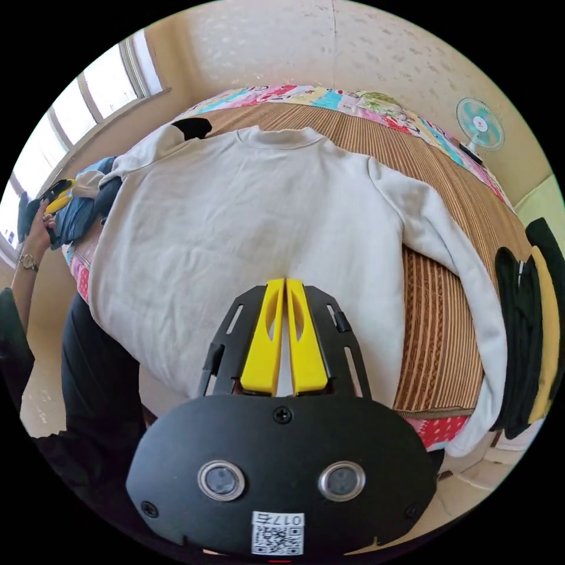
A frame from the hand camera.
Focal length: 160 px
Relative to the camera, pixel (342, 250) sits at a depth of 214 millimetres.
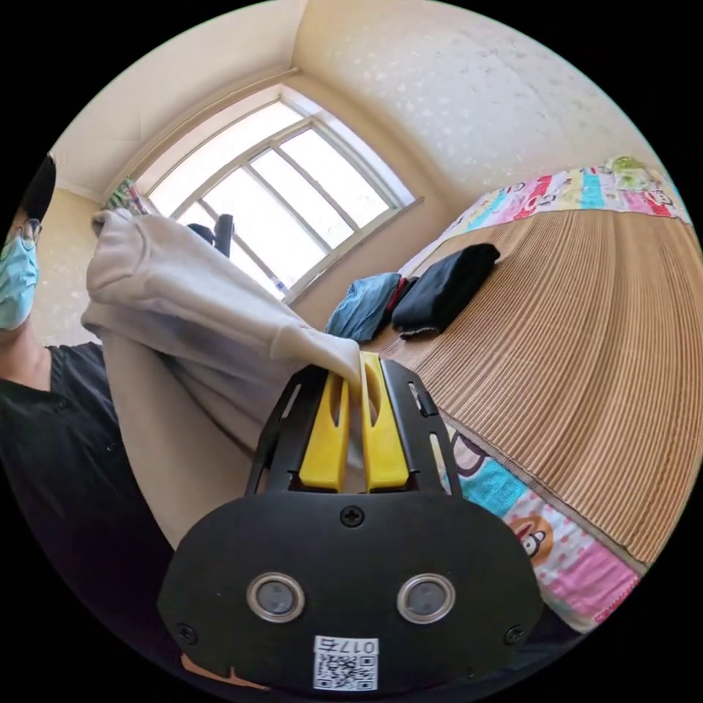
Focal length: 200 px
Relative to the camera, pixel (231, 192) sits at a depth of 1583 millimetres.
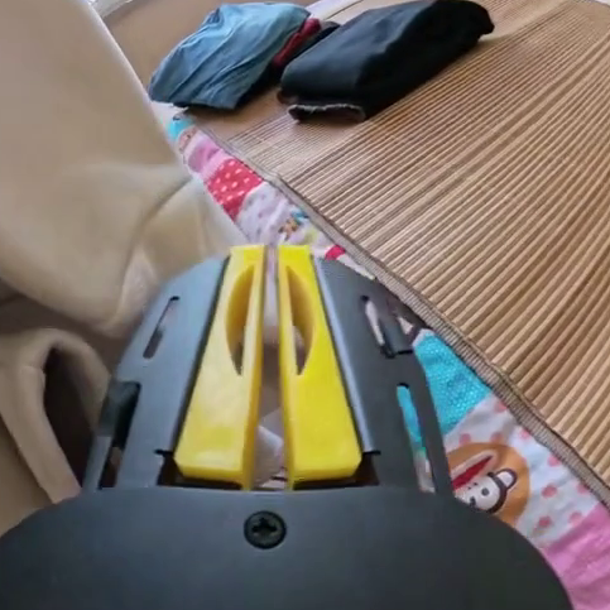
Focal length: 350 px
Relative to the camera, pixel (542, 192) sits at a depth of 373 millimetres.
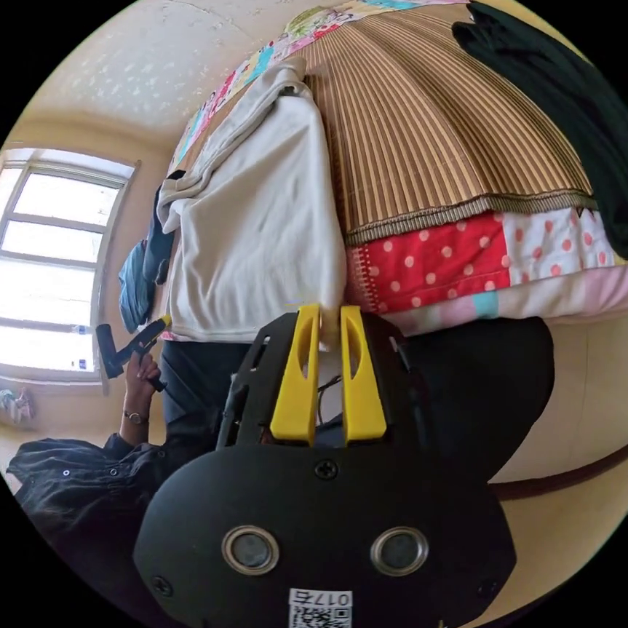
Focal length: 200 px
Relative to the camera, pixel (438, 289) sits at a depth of 156 millimetres.
